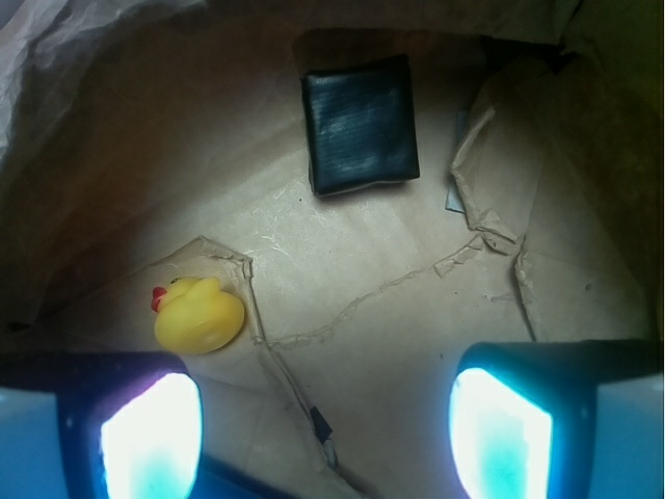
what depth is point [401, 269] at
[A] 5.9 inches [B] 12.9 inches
A
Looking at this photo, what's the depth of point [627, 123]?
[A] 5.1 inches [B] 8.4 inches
A
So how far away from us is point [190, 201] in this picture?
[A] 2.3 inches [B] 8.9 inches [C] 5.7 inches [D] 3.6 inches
C
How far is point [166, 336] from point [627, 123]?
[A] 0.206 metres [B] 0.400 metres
A
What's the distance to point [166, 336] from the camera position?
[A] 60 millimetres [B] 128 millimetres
B
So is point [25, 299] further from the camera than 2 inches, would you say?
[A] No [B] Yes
B
